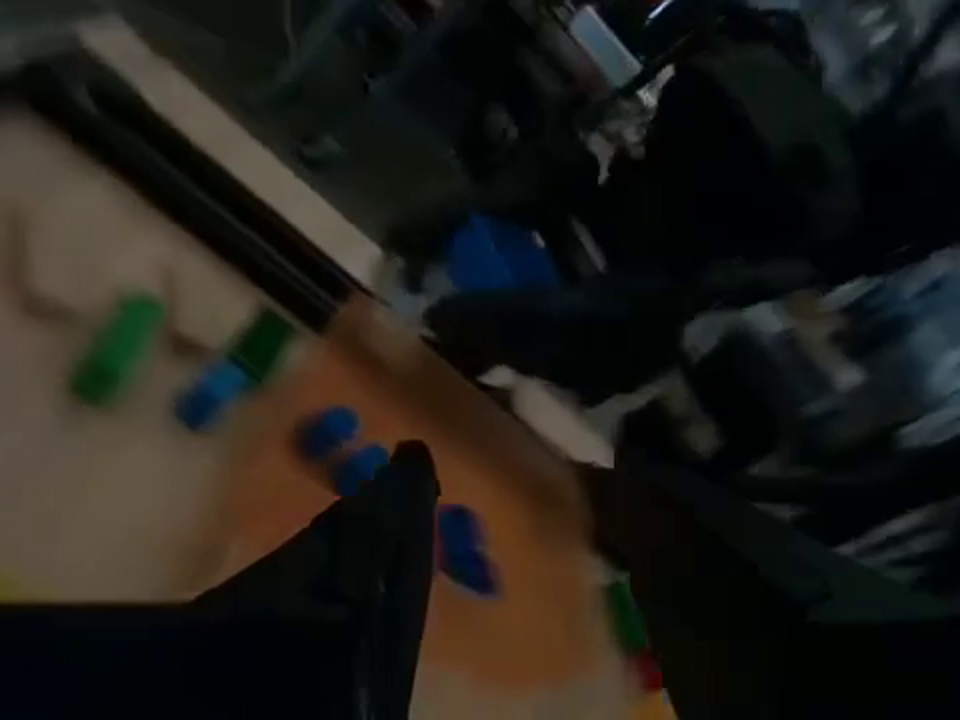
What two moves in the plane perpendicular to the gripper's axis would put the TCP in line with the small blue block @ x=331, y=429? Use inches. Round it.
The sideways and vertical offset from the gripper's axis to the small blue block @ x=331, y=429 is 4in left and 5in down.

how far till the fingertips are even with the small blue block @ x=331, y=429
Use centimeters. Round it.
Along the gripper's pointing direction, the small blue block @ x=331, y=429 lies ahead of the fingertips by 29cm.

